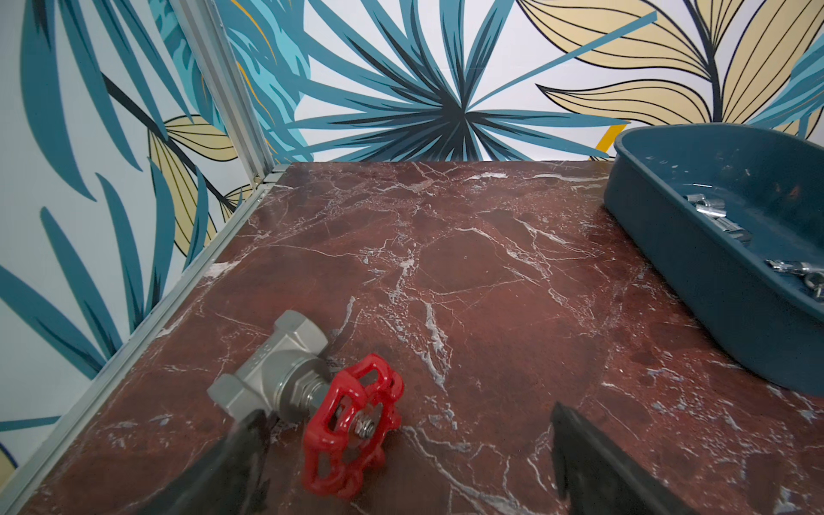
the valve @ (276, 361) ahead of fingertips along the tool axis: 6.1 centimeters.
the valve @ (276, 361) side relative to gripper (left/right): Left.
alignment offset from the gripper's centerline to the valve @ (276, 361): Left by 7.8 centimeters, then down by 3.8 centimeters.
